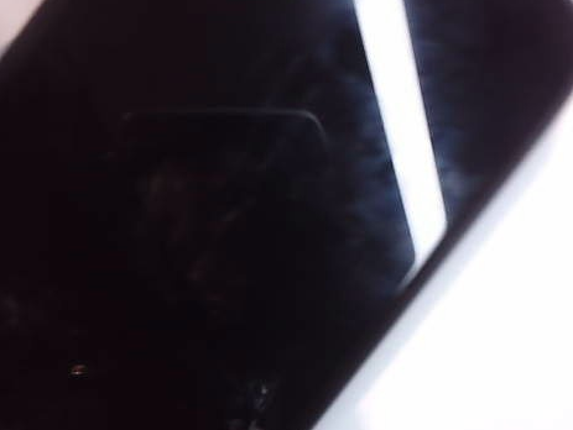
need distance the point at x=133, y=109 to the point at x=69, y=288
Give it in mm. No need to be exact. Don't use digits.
Thirty-six millimetres.
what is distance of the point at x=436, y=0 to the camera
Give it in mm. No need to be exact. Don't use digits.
One hundred six millimetres.
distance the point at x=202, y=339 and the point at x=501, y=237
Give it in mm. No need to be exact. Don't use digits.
Sixty-one millimetres.
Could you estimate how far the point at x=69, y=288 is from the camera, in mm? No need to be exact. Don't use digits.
One hundred seven millimetres.
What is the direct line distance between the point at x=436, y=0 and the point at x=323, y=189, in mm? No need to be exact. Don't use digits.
Forty-one millimetres.
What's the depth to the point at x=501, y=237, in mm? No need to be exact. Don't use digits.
One hundred eight millimetres.
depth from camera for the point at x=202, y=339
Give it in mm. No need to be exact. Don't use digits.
One hundred eight millimetres.
